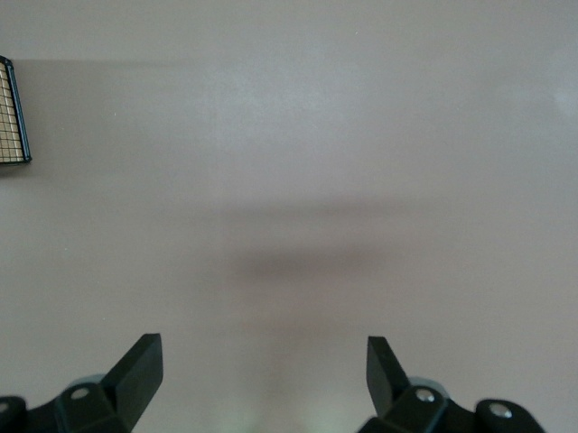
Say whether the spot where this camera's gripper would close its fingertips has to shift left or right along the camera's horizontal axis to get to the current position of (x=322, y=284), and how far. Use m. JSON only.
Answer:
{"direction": "right", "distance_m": 0.066}

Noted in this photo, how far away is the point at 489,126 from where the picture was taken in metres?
0.560

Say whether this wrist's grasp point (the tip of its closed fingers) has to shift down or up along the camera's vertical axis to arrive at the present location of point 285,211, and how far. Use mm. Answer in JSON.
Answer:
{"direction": "up", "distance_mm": 70}

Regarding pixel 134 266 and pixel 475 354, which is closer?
pixel 134 266

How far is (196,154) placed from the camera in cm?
56.4

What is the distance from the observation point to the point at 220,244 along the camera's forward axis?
59.4 centimetres

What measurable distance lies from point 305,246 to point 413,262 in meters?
0.189

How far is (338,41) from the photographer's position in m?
0.532

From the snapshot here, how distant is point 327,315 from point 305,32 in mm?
468

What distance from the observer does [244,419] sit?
0.666 m

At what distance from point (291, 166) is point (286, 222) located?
0.094m

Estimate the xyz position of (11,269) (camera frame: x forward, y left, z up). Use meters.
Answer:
(0.601, 0.486, -0.089)

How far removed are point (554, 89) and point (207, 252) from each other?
62.2cm

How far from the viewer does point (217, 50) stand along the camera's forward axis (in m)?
0.532

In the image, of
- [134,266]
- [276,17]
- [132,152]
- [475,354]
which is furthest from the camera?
[475,354]

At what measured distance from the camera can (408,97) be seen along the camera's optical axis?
54.9 cm

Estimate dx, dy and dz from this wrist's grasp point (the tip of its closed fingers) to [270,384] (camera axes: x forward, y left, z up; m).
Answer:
(0.487, 0.028, -0.253)

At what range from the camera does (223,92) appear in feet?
1.786

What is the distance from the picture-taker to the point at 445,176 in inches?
22.65

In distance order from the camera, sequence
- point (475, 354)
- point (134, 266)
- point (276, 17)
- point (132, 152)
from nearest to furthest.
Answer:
point (276, 17)
point (132, 152)
point (134, 266)
point (475, 354)

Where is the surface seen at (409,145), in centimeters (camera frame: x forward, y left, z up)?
(56.5, -19.1, 11.7)

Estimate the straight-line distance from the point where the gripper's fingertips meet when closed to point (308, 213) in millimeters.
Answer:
429

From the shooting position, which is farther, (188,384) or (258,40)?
(188,384)

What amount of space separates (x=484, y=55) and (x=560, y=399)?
64.9 centimetres

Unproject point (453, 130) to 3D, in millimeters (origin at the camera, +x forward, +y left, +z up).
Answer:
(560, -262, 141)

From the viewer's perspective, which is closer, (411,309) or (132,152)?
(132,152)

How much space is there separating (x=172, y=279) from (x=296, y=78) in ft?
1.289
